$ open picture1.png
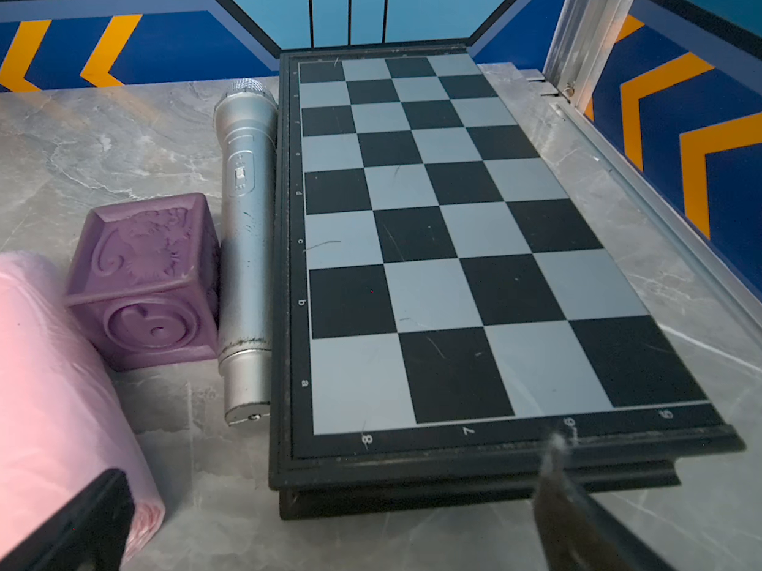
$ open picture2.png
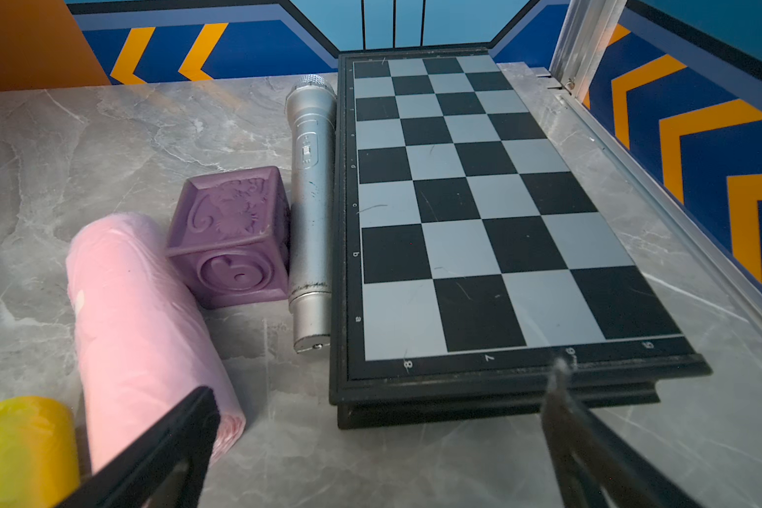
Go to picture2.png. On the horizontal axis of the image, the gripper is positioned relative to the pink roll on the right.
